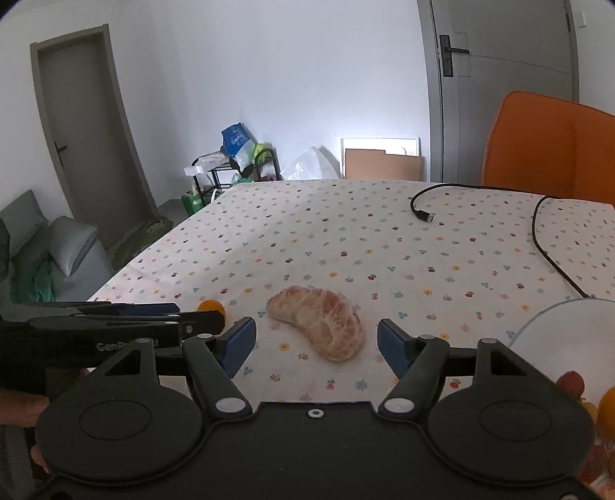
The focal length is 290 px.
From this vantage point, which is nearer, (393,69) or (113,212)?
(393,69)

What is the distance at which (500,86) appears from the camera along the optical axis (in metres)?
1.069

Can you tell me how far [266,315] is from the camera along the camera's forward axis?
24.2cm

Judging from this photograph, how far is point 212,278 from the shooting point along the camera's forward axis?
299 millimetres

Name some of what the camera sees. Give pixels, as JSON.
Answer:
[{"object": "white bowl", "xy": [569, 339]}, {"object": "orange fruit", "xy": [210, 306]}]

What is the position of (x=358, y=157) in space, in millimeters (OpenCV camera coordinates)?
(247, -566, 1606)

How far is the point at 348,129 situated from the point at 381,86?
1.105 ft

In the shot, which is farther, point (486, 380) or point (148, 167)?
point (148, 167)

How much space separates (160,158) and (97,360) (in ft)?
9.007

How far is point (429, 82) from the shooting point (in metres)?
1.231

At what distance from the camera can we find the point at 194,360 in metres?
0.076

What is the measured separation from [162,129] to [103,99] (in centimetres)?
69.4

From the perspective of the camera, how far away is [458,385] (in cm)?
15.4

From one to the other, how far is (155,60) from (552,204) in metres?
2.674

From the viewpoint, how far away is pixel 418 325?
20.6cm

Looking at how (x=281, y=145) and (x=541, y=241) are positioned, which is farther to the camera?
(x=281, y=145)

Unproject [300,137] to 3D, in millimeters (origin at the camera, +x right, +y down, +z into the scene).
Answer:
(-99, -749, 1738)

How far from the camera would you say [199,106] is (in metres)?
1.855
